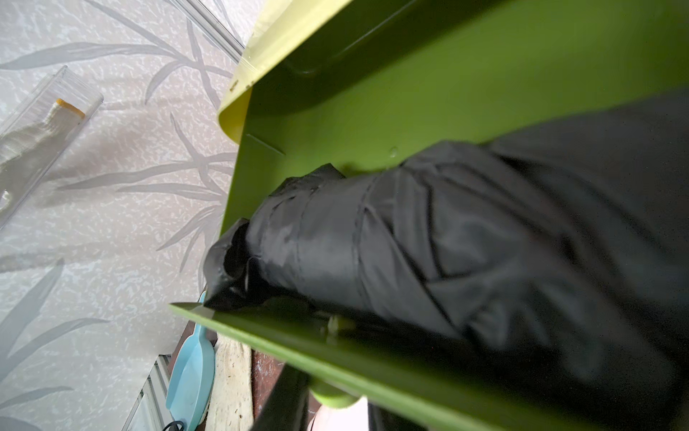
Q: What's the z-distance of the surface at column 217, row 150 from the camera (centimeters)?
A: I'd estimate 65.1 cm.
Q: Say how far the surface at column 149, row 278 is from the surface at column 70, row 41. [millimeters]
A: Approximately 464 mm.
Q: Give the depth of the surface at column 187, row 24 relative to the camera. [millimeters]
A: Roughly 588 mm from the viewpoint.
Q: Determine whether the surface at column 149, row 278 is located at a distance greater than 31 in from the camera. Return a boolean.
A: False
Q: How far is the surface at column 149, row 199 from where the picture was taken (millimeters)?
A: I'd say 559 mm.
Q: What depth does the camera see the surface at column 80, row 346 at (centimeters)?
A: I'd estimate 49.5 cm.
